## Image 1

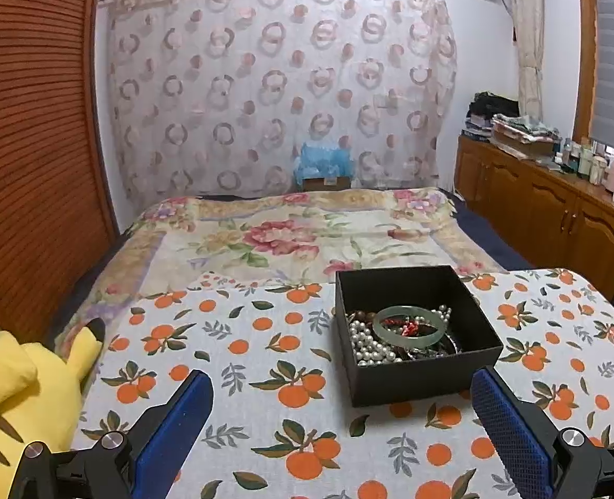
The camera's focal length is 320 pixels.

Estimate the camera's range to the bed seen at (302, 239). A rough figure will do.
113 centimetres

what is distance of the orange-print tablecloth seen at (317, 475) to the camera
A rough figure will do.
19 centimetres

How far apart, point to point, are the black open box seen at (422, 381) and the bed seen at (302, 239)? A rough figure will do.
92 centimetres

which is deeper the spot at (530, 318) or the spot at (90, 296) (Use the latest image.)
the spot at (90, 296)

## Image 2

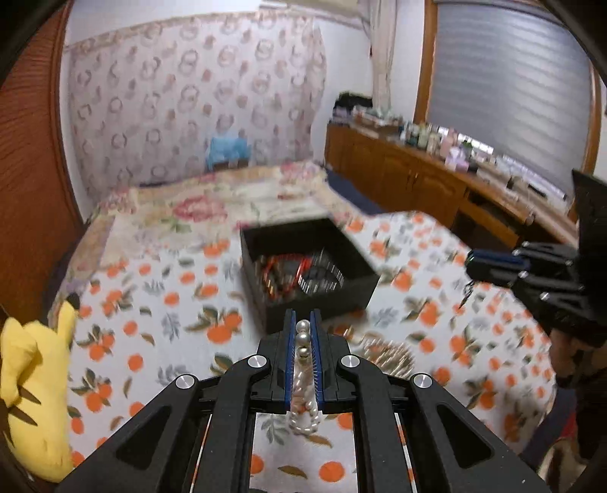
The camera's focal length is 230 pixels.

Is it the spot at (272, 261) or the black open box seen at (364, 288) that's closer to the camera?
the black open box seen at (364, 288)

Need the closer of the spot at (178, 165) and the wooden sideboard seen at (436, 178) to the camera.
the wooden sideboard seen at (436, 178)

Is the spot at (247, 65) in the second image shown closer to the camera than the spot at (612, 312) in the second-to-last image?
no

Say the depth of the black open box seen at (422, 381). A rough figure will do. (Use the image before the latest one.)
23 centimetres

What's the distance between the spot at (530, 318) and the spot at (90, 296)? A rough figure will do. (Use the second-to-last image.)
98 centimetres

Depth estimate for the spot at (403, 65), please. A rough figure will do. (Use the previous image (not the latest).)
180 centimetres

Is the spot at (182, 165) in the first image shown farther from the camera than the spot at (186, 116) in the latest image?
yes

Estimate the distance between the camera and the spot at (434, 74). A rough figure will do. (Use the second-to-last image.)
182 centimetres

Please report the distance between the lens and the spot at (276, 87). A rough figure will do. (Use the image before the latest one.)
185 centimetres

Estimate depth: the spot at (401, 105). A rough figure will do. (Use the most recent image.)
163 centimetres

